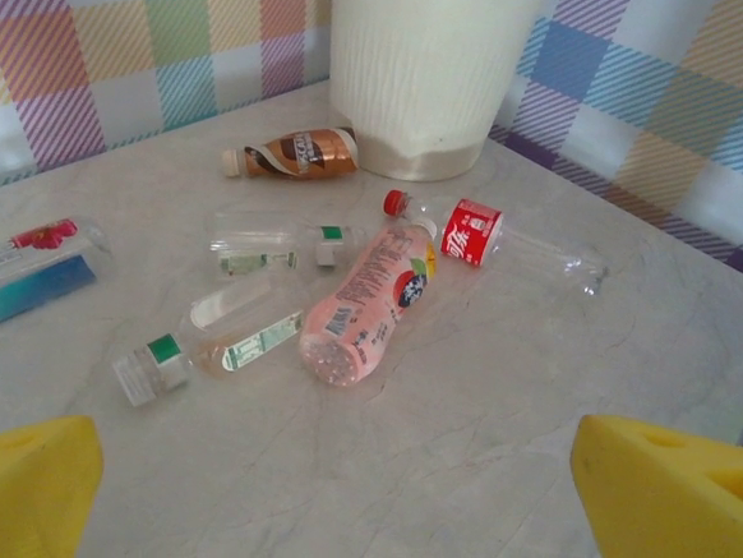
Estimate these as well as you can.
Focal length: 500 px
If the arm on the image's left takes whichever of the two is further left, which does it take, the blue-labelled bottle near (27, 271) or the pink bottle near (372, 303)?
The blue-labelled bottle
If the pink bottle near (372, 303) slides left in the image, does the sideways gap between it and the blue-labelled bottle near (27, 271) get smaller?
Yes
